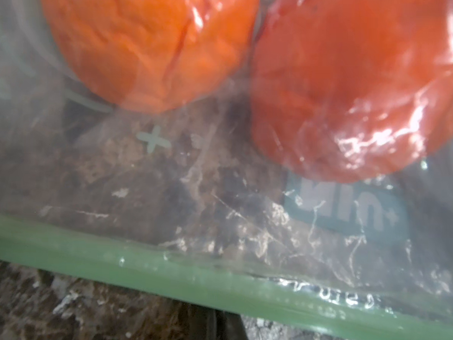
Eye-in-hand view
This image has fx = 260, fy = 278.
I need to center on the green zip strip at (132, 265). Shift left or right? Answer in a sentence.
To line up with the green zip strip at (132, 265), the gripper must shift left.

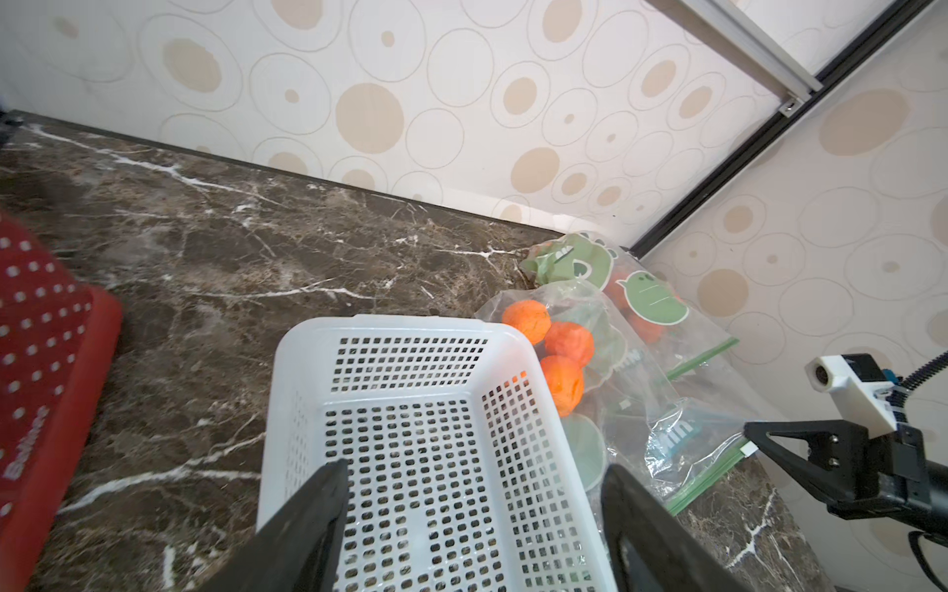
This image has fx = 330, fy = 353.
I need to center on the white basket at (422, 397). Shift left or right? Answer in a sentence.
To line up with the white basket at (422, 397), the gripper must shift left.

